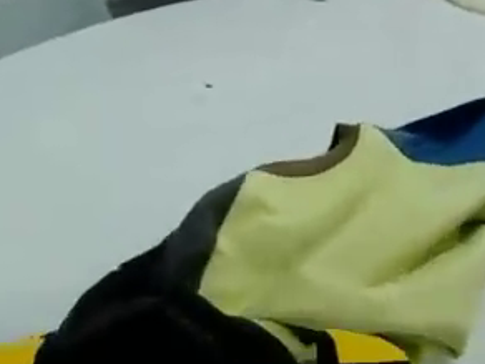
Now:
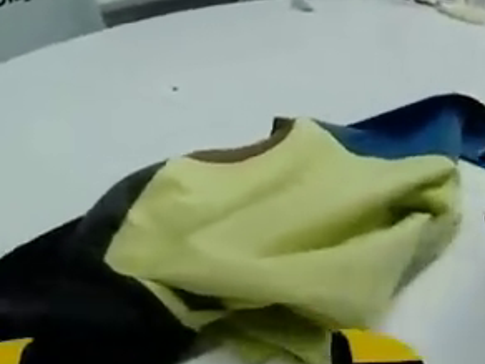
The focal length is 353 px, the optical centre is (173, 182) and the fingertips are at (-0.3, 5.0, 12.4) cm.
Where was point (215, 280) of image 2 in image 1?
[331, 314]
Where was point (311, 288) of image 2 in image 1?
[418, 316]
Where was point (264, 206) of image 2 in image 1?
[359, 227]
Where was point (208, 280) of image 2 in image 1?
[325, 314]
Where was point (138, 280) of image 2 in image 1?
[251, 319]
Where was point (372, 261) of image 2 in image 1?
[462, 282]
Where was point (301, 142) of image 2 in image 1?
[369, 151]
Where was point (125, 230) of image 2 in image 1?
[215, 259]
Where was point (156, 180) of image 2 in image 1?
[241, 199]
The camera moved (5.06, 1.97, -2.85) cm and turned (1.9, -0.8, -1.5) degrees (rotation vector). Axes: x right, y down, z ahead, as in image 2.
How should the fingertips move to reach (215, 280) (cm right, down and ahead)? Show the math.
Same point in image 1: (331, 314)
Lens distortion: too large to triangulate
Depth by eye ~ 16.4 cm
Right of the camera ~ 2.0 cm
Down from the camera ~ 4.7 cm
From the fingertips = (right, down, depth) - fingertips = (2.0, 4.7, 16.4) - (-0.3, 5.0, 12.4) = (2.3, -0.3, 4.0) cm
Would the fingertips close on that exact spot? no
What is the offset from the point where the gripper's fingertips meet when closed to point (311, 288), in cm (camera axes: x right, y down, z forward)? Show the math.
Same point in image 1: (418, 316)
Lens distortion: too large to triangulate
Depth by eye ~ 15.4 cm
Right of the camera ~ 6.6 cm
Down from the camera ~ 5.0 cm
From the fingertips = (right, down, depth) - fingertips = (6.6, 5.0, 15.4) - (-0.3, 5.0, 12.4) = (6.9, 0.0, 3.0) cm
Would the fingertips close on that exact spot? no
